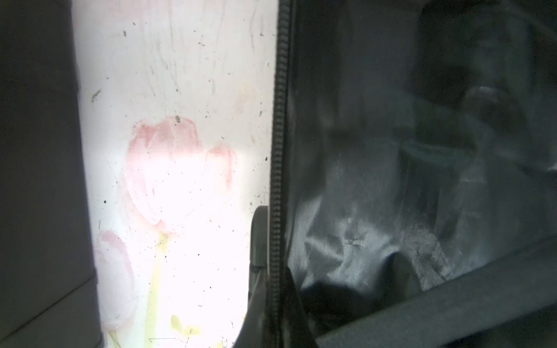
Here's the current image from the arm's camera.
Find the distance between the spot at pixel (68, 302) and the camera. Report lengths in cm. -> Around 18.0 cm.
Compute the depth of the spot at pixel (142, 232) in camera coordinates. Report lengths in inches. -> It's roughly 7.6 in from the lens.
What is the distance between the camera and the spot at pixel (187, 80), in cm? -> It's about 17.4 cm away.
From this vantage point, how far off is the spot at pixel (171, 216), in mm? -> Somewhere near 189 mm.
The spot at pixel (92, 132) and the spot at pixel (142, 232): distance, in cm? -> Around 10.0 cm.
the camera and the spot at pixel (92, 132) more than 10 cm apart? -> Yes.
